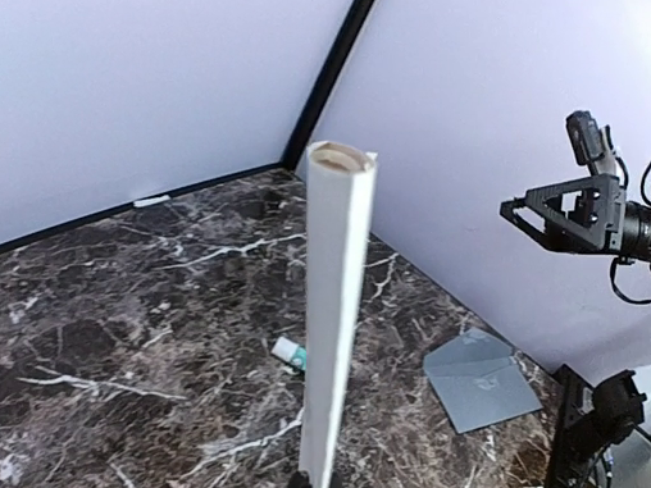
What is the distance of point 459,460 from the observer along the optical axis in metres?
0.487

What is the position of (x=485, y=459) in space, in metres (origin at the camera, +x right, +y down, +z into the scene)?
(0.212, 0.280, 0.504)

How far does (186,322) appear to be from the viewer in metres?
0.487

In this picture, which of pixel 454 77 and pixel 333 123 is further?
pixel 333 123

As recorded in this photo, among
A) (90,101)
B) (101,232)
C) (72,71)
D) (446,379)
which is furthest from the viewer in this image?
(446,379)

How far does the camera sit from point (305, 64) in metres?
0.793

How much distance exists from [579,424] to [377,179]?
0.595 metres

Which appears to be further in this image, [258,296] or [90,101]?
[258,296]

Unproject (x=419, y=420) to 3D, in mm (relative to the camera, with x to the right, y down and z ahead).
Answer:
(120, 222, 517)

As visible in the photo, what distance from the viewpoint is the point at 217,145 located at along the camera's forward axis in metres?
0.734

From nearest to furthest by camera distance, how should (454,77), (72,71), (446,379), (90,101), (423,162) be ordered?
(72,71) → (90,101) → (446,379) → (454,77) → (423,162)

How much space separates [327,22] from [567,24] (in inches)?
17.04

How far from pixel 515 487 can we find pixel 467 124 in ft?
1.974

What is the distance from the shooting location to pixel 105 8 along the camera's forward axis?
15.57 inches

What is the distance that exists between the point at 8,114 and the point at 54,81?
6.4 cm

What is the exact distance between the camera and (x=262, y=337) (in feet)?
1.711

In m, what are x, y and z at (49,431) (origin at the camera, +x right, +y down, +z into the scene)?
(-0.245, 0.166, 0.313)

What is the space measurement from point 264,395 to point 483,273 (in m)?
0.533

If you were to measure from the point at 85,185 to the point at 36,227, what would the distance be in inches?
3.50

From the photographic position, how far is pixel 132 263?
51.9 cm

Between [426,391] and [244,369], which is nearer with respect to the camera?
[244,369]

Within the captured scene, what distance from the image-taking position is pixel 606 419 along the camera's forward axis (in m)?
0.506

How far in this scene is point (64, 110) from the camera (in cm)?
43.6
